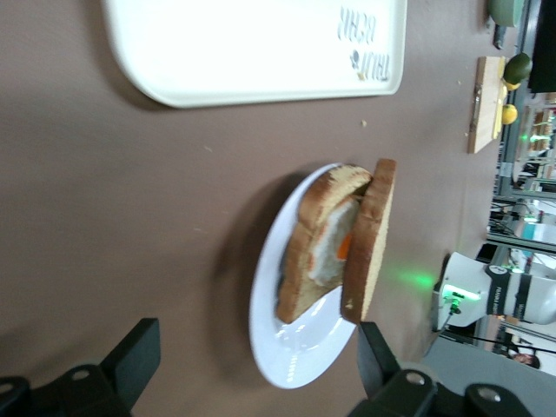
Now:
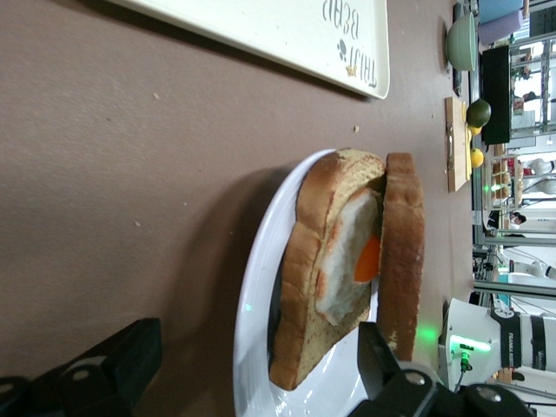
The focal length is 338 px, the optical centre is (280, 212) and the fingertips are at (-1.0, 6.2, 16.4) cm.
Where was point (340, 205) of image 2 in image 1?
[328, 212]
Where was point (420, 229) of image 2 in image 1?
[372, 241]
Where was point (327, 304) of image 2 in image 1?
[315, 274]
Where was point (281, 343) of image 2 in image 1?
[283, 294]
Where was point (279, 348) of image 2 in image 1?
[282, 297]
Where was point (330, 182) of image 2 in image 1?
[320, 199]
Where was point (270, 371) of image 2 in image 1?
[276, 311]
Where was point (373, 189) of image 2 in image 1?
[358, 195]
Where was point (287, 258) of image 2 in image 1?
[290, 244]
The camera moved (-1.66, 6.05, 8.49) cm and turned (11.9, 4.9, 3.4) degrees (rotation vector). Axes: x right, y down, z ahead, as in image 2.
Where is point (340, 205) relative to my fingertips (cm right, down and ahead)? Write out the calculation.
Same point in image 1: (328, 212)
Lens distortion: small
With the camera's turn undone = (328, 212) rotated by (-11.9, -4.9, -3.4) degrees = (301, 281)
Parallax in y = 281 - 205 = 76 px
Pixels from centre = 281 - 212 = 69 px
Depth = (focal length * move down - pixels from centre * move ahead) / parallax = (338 * 6.05 - 69 * 8.49) / 76 = (2044.9 - 585.81) / 76 = 1459.09 / 76 = 19.2 cm
Right of the camera = (x - centre x) * depth / focal length = (340 - 280) * 19.2 / 338 = 3.4 cm
Down from the camera = (y - centre y) * depth / focal length = (205 - 212) * 19.2 / 338 = -0.4 cm
Offset = (right, down, depth) - fingertips = (3.4, -0.4, 19.2) - (-1.0, 6.2, 16.4) = (4.4, -6.6, 2.8) cm
Would closing now pinch that exact spot? no
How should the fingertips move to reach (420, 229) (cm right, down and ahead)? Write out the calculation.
Same point in image 1: (372, 241)
Lens distortion: small
With the camera's turn undone = (372, 241) rotated by (-11.9, -4.9, -3.4) degrees = (348, 308)
Parallax in y = 308 - 229 = 79 px
Pixels from centre = 308 - 212 = 96 px
Depth = (focal length * move down - pixels from centre * move ahead) / parallax = (338 * 6.05 - 96 * 8.49) / 79 = (2044.9 - 815.04) / 79 = 1229.86 / 79 = 15.6 cm
Right of the camera = (x - centre x) * depth / focal length = (420 - 280) * 15.6 / 338 = 6.5 cm
Down from the camera = (y - centre y) * depth / focal length = (229 - 212) * 15.6 / 338 = 0.8 cm
Offset = (right, down, depth) - fingertips = (6.5, 0.8, 15.6) - (-1.0, 6.2, 16.4) = (7.5, -5.4, -0.8) cm
Would closing now pinch that exact spot? no
